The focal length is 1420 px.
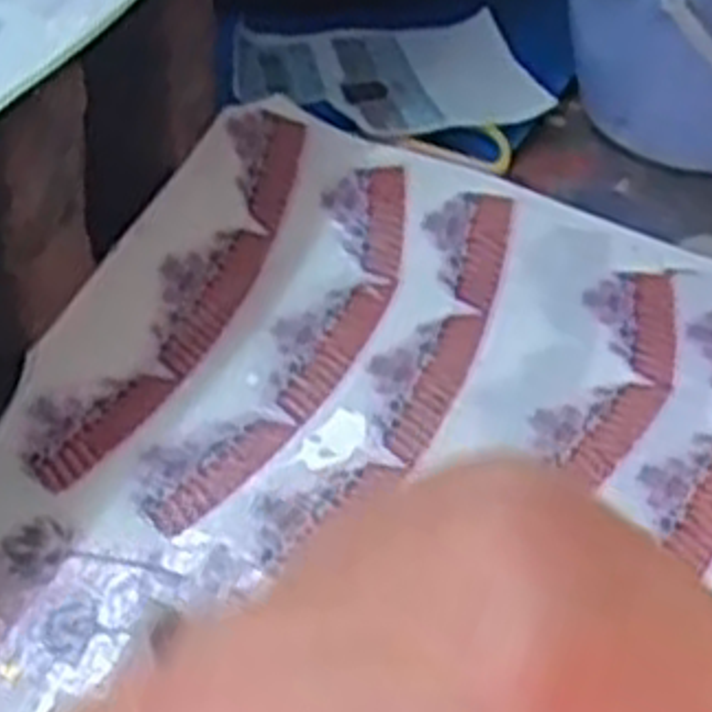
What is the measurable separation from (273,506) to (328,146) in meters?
0.191

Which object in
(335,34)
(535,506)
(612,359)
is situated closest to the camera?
(535,506)

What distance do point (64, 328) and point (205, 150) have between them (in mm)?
105

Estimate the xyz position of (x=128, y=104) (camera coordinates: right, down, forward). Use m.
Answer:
(-0.082, -0.091, 0.505)

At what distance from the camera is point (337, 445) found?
0.504 metres

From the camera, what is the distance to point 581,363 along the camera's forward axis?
54.0cm

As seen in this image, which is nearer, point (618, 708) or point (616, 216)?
point (618, 708)

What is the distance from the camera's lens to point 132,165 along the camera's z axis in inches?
20.69

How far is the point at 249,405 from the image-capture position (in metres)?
0.517

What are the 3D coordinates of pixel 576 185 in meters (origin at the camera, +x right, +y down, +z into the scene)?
(0.094, -0.073, 0.610)

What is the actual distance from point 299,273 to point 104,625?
0.585 feet

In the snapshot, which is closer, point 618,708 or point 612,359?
point 618,708

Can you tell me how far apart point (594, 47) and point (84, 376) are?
262mm

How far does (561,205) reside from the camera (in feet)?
1.954

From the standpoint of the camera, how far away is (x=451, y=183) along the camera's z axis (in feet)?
1.950

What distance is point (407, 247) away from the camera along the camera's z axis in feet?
1.906

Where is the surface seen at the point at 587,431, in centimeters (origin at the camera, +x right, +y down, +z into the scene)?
(8.2, 2.6, 51.5)

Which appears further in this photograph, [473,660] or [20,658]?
[20,658]

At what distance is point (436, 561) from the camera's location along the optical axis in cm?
18.2

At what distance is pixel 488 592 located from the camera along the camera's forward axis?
0.175m

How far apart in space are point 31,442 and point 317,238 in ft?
0.499

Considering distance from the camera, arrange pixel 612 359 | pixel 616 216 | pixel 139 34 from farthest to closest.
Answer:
pixel 616 216
pixel 612 359
pixel 139 34
